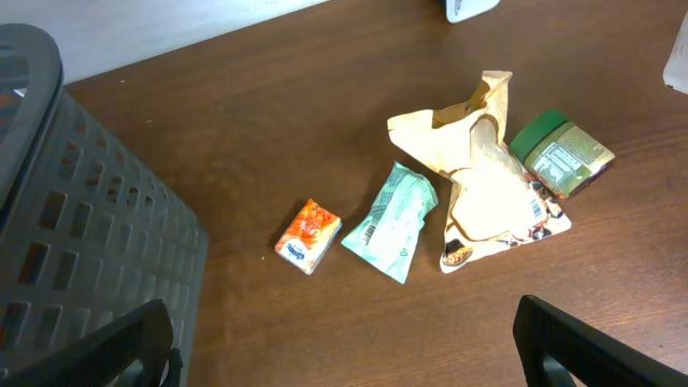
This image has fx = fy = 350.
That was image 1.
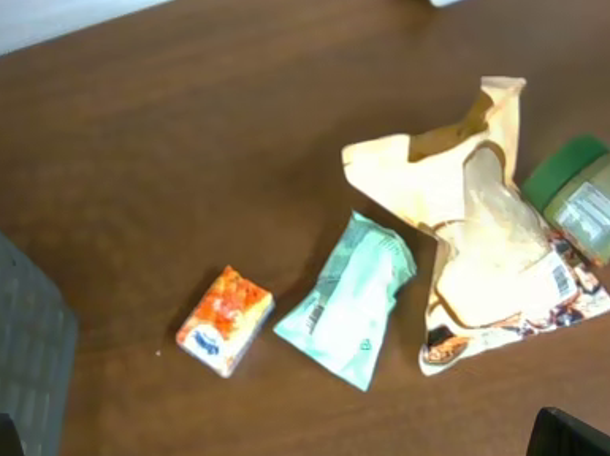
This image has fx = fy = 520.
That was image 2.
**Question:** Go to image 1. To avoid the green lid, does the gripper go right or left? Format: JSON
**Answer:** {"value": "left"}

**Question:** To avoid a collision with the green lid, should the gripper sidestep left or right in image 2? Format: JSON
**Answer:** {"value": "left"}

